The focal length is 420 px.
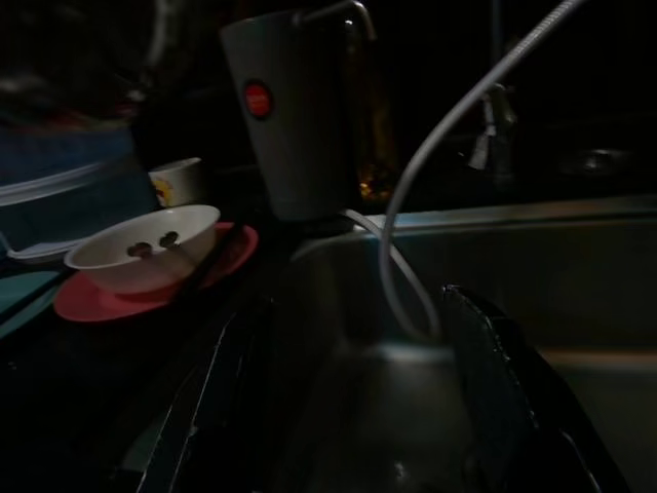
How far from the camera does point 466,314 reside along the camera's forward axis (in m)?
0.097

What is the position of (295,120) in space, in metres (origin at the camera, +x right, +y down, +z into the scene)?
(-0.038, -0.137, 0.487)

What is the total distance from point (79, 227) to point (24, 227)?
7.8cm

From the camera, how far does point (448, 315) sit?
111 mm

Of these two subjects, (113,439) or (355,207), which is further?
(355,207)

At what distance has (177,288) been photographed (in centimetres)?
40.1

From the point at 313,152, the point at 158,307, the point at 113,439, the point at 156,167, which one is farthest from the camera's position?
the point at 156,167

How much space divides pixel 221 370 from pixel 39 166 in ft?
2.243

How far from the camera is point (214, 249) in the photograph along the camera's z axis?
0.415 m

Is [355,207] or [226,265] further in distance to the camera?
[355,207]

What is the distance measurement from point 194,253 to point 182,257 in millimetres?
12

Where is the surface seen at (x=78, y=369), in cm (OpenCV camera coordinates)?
(-17.9, 9.4, 29.8)

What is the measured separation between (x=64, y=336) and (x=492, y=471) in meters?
0.381

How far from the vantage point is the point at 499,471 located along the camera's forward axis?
0.073m

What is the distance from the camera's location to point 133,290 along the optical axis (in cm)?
39.7

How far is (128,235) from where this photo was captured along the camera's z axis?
48.4 centimetres

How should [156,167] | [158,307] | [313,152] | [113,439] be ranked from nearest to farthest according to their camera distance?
[113,439]
[158,307]
[313,152]
[156,167]

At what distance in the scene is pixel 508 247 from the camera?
1.505 feet

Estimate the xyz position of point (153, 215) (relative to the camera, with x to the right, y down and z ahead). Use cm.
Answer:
(-21.1, -2.7, 50.5)

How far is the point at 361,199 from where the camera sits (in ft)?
1.796

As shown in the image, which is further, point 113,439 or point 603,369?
point 603,369

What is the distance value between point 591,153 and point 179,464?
0.535 meters

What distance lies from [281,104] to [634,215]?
0.387 m
